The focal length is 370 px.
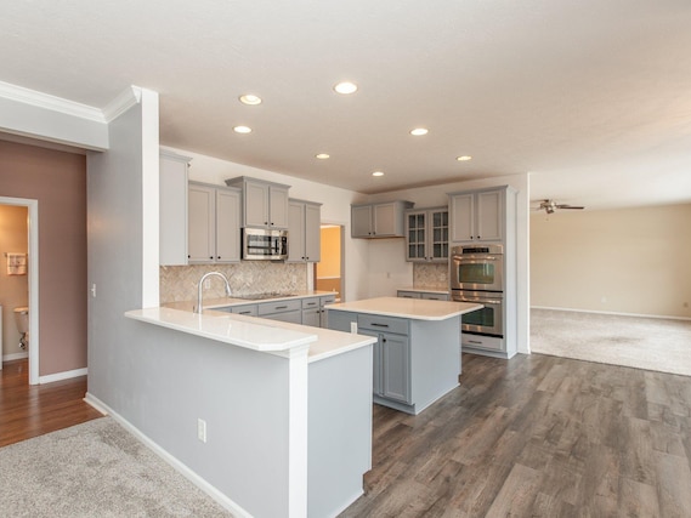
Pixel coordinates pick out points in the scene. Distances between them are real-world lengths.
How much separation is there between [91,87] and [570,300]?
10.6 metres

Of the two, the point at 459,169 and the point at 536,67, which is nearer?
the point at 536,67

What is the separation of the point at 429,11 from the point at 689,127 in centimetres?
322

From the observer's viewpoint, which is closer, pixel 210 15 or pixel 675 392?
pixel 210 15

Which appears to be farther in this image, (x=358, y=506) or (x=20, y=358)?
(x=20, y=358)

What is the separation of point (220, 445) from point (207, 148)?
10.5 feet

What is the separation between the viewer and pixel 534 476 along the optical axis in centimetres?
241

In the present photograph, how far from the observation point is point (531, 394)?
12.6 ft

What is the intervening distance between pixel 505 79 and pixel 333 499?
9.25ft

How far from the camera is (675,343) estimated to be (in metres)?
6.19

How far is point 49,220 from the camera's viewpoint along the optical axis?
13.0 ft

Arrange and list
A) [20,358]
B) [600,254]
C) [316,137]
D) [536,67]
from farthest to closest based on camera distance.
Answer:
[600,254] → [20,358] → [316,137] → [536,67]

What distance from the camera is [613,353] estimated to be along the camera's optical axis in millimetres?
5553

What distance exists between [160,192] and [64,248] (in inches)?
74.0

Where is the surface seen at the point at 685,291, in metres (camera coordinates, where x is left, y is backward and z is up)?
(-7.35, -8.44, -0.71)

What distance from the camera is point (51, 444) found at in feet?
8.48

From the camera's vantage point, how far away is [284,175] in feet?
17.9

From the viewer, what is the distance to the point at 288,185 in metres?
5.38

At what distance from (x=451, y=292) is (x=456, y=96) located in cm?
336

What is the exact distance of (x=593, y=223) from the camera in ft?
30.9

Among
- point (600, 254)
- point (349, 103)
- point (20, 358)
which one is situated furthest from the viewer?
point (600, 254)

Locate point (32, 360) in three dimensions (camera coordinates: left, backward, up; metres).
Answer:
(3.34, -3.83, -1.09)

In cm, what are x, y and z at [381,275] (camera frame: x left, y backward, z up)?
(-66, -689, -31)
